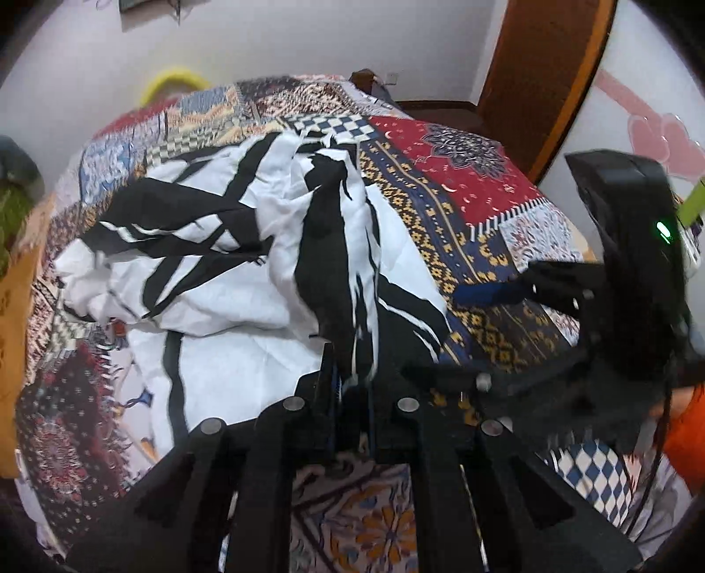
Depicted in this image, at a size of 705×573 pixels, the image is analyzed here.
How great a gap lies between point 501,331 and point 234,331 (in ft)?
0.626

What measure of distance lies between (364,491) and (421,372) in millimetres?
70

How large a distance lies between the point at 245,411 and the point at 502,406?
12.2cm

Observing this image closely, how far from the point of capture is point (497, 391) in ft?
0.312

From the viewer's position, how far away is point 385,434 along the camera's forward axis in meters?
0.067

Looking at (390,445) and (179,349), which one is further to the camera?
(179,349)

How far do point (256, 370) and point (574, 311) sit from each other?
0.187 meters

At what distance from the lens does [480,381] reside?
10.4cm

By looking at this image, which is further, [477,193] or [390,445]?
[477,193]

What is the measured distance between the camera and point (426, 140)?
28.7cm

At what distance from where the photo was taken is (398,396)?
0.261ft

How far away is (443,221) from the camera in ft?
0.772

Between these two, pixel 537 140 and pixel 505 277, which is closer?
pixel 505 277

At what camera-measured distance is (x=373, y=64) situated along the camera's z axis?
1.226 meters

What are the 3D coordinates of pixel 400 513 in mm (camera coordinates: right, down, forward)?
(24, 115, 99)

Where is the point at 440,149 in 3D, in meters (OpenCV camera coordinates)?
(0.102, -0.158, 0.278)

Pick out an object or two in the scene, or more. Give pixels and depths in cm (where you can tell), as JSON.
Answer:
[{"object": "yellow hoop", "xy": [170, 77]}, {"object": "black-and-white striped garment", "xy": [247, 265], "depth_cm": 15.5}, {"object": "patchwork bedspread", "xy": [463, 176], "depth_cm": 25.4}]

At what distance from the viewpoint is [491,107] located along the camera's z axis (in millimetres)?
1581
